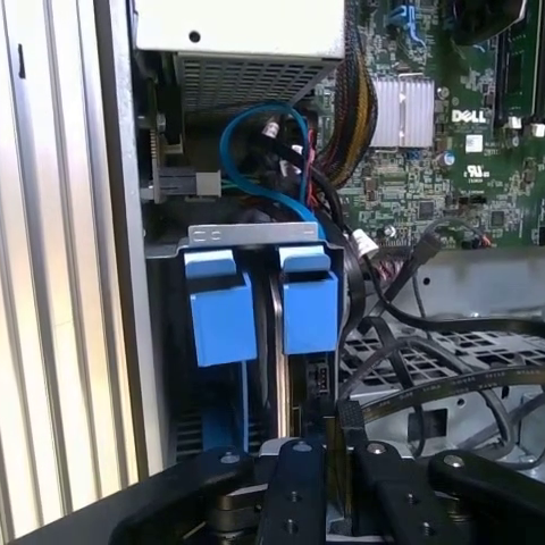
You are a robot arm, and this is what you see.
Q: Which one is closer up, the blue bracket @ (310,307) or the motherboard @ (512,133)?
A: blue bracket
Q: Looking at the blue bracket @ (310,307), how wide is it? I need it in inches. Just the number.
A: 0.8
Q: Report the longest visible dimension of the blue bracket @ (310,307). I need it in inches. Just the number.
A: 1.5
